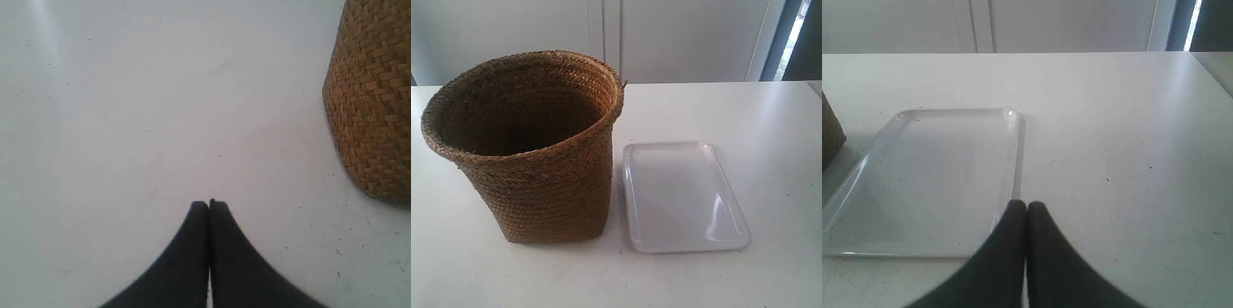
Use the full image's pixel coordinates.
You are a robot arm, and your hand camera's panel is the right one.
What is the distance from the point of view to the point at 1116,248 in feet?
0.94

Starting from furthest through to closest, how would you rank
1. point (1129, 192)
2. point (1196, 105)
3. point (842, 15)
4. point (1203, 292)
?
1. point (842, 15)
2. point (1196, 105)
3. point (1129, 192)
4. point (1203, 292)

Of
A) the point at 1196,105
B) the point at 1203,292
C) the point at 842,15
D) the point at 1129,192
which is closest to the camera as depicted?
the point at 1203,292

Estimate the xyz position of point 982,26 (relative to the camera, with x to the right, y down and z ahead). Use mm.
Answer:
(-110, -280, 788)

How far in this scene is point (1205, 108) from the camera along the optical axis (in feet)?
1.56

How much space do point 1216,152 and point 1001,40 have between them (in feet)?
1.89

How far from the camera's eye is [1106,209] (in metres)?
0.33

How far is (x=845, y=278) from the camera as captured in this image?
27.7cm

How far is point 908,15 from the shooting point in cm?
78.7

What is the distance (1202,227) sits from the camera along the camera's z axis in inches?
11.71

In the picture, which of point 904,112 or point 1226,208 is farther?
point 904,112

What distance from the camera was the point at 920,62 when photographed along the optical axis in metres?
0.71

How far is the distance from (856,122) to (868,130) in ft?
0.12

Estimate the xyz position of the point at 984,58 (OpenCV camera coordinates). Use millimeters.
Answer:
(-96, -183, 712)

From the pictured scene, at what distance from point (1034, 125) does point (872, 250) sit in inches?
10.35

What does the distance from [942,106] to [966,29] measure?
13.64 inches

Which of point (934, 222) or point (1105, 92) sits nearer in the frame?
point (934, 222)

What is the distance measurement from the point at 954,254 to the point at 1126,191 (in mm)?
188

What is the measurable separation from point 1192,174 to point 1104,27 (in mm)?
515

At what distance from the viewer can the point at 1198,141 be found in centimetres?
41.0

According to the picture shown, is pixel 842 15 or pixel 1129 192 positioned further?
pixel 842 15

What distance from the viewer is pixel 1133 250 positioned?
28.3 cm

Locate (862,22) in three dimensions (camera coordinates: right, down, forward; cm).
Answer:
(-41.0, -29.2, 79.9)
